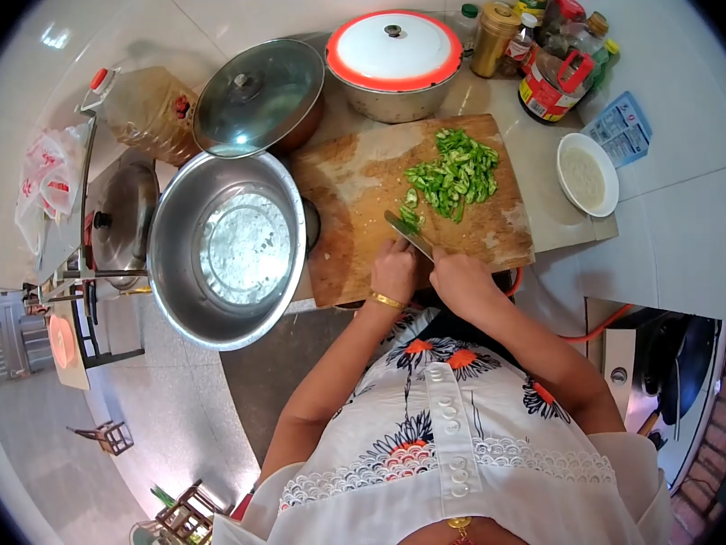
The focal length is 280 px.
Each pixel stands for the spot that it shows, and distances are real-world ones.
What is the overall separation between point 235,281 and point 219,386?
1.109m

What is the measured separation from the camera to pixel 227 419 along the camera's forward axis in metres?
1.242

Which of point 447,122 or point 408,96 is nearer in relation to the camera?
point 408,96

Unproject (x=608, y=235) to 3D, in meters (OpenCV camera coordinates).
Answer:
(0.521, -0.081, 0.415)

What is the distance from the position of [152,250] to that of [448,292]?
1.717 ft

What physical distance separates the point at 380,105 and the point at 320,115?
143mm

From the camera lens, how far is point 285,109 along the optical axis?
1.594 feet

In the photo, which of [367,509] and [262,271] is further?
[262,271]

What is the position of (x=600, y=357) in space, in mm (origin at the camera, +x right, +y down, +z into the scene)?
(669, 234, 539)

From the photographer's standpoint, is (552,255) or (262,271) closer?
(262,271)

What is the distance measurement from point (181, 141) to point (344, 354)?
493 millimetres

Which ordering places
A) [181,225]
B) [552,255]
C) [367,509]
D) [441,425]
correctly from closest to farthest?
[367,509], [441,425], [181,225], [552,255]

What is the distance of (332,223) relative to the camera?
18.35 inches

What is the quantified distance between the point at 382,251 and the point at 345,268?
3.62 inches

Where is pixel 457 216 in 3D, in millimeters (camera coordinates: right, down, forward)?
(156, -94, 437)

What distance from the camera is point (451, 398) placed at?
0.749ft

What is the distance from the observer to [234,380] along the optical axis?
1234 mm

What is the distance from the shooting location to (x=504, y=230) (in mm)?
428

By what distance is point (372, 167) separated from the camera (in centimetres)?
45.4

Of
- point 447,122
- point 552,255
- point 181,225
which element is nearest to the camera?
point 447,122

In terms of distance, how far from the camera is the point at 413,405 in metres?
0.229

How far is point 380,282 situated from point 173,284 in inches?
16.58

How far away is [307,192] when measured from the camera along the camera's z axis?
467 millimetres
